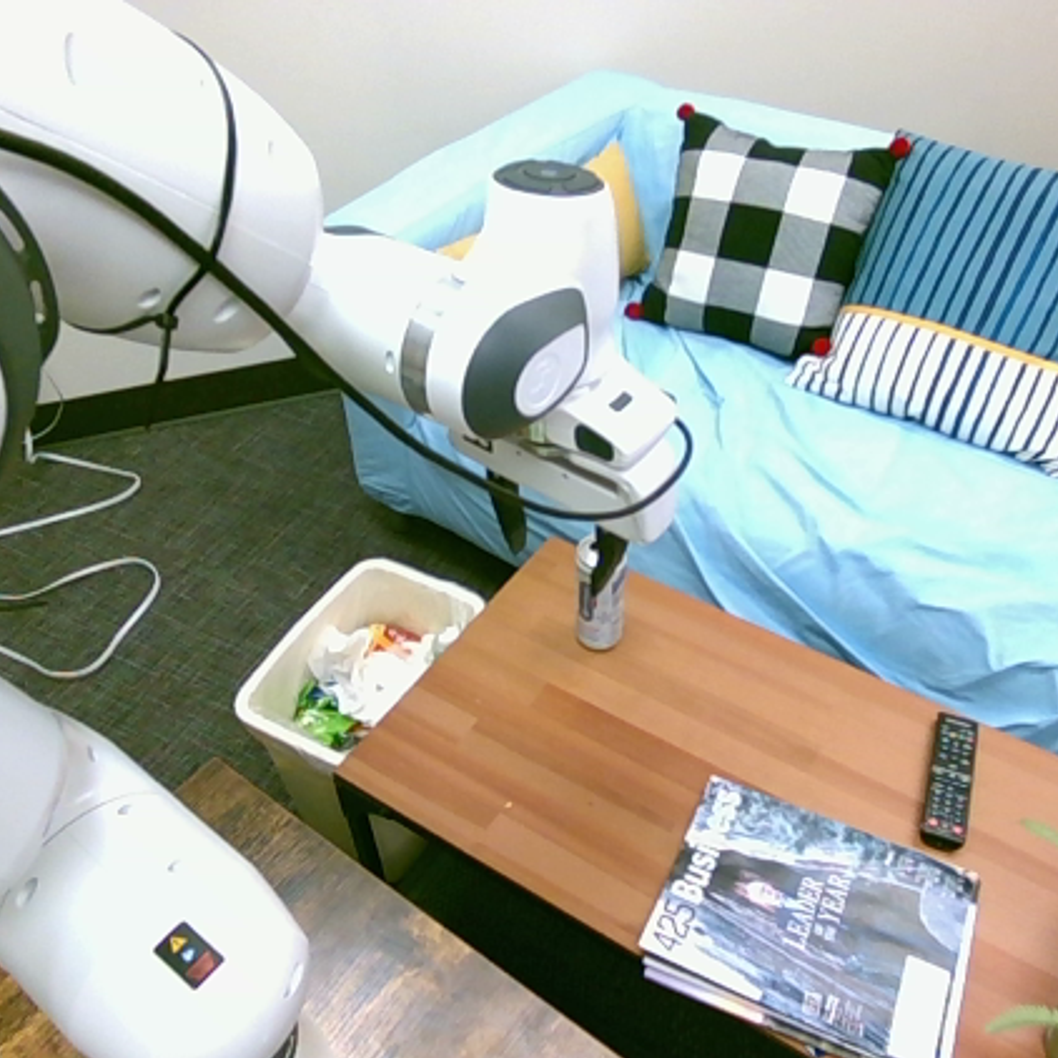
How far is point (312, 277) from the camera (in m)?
0.387
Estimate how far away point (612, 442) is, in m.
0.673
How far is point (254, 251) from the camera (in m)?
0.363
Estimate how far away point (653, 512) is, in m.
0.714
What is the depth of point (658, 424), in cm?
68.6
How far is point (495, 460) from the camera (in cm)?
79.8
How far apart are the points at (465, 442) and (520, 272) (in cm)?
24.7
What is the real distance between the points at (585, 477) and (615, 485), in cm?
2.6
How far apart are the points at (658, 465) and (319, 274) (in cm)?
35.9
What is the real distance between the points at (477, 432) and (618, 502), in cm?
17.1
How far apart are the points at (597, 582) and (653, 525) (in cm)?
11.7
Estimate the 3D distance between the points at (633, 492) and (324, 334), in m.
0.240
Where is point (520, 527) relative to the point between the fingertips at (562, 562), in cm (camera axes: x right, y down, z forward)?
-3.7, -3.0, -0.6
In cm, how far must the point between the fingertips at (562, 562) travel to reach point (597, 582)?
4.9
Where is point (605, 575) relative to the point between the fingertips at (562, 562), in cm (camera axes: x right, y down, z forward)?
3.3, 1.2, -4.6
